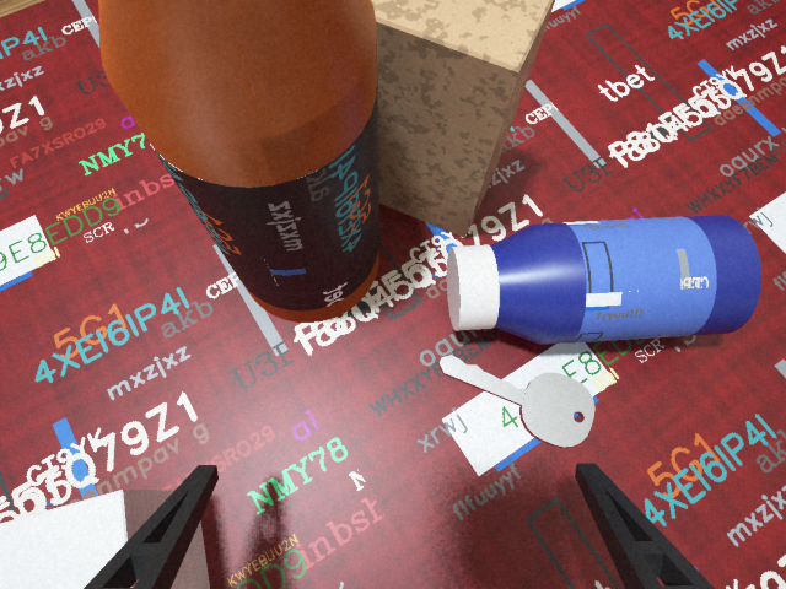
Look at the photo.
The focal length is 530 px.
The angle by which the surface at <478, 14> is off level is 0°.
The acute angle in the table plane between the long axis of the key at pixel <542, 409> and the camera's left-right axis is 23°.
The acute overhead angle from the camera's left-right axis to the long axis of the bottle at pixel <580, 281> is 4°.
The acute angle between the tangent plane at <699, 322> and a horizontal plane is 68°.
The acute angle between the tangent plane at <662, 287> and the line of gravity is 61°.
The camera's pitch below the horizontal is 69°.
